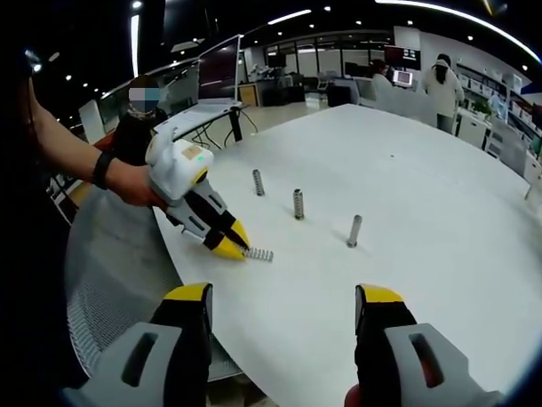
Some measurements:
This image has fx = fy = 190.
[request] Which sits closer to the camera, point (x=345, y=73) or point (x=141, y=191), in this frame?
1) point (x=141, y=191) 2) point (x=345, y=73)
[reply] 1)
[request] Which sits closer to the camera, point (x=352, y=247) or point (x=276, y=347), in this frame?
1) point (x=352, y=247) 2) point (x=276, y=347)
[reply] 2)
[request] Which sits closer to the camera, point (x=316, y=75) or point (x=333, y=211), in this frame?
1) point (x=333, y=211) 2) point (x=316, y=75)
[reply] 1)
[request] Please give distance of point (x=141, y=191) from point (x=333, y=211).
1) 12.3 inches 2) 23.4 inches 3) 44.2 inches
[reply] 1)
[request] How far away from the viewer does point (x=223, y=302) sit?
1) 9.0 inches 2) 4.9 inches
[reply] 1)
[request] Measure how far point (x=345, y=73) and point (x=276, y=347) are from each other.
1) 329.9 inches 2) 225.4 inches 3) 154.1 inches 4) 105.3 inches
[reply] 2)
